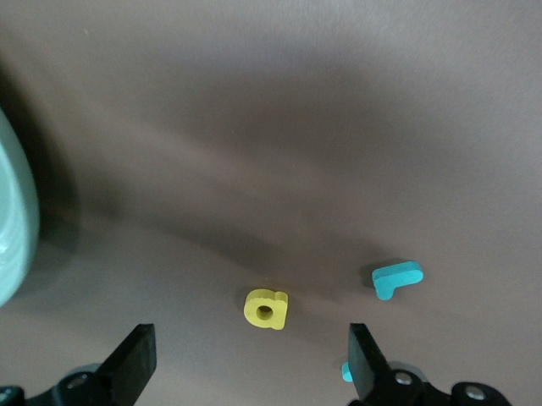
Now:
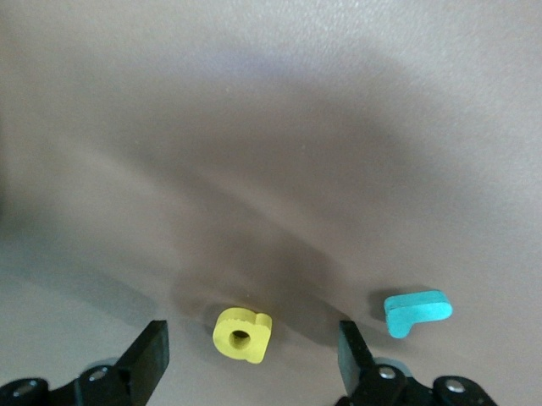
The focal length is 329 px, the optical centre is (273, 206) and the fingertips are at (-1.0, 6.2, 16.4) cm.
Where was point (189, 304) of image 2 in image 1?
[223, 290]
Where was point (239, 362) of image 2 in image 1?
[266, 329]
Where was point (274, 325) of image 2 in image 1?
[290, 298]
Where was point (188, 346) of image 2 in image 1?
[226, 321]
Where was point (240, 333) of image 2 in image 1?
[264, 307]
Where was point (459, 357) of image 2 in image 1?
[430, 308]
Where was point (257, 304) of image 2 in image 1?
[275, 284]
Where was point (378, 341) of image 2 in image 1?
[369, 304]
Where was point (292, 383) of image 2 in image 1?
[309, 341]
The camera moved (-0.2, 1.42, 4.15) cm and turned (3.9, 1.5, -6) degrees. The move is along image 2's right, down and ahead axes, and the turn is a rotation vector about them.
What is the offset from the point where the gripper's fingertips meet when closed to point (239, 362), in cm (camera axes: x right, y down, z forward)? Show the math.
Same point in image 1: (266, 329)
Lens distortion: small
Without the rotation = (266, 329) rotated by (-3.9, -1.5, 6) degrees = (243, 353)
Shift in y = 353 - 362 = -9 px, too small to triangulate
Estimated depth ~ 16.2 cm
Right of the camera = (x - centre x) * depth / focal length = (239 - 273) * 16.2 / 329 = -1.7 cm
Down from the camera = (y - centre y) * depth / focal length = (362 - 206) * 16.2 / 329 = 7.7 cm
From the fingertips = (right, down, depth) - fingertips = (-1.7, 7.7, 16.2) - (-1.0, 6.2, 16.4) = (-0.7, 1.5, -0.2) cm
Is that point where the fingertips would close? maybe
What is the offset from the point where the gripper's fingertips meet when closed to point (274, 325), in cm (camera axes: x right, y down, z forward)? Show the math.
Same point in image 1: (290, 298)
Lens distortion: small
Without the rotation = (290, 298) rotated by (-3.9, -1.5, 6) degrees = (271, 323)
Shift in x = 271 - 274 = -3 px, too small to triangulate
Estimated depth ~ 15.0 cm
Right of the camera = (x - centre x) * depth / focal length = (274 - 273) * 15.0 / 329 = 0.0 cm
Down from the camera = (y - centre y) * depth / focal length = (325 - 206) * 15.0 / 329 = 5.4 cm
From the fingertips = (right, down, depth) - fingertips = (0.0, 5.4, 15.0) - (-1.0, 6.2, 16.4) = (1.0, -0.8, -1.4) cm
Is that point where the fingertips would close? yes
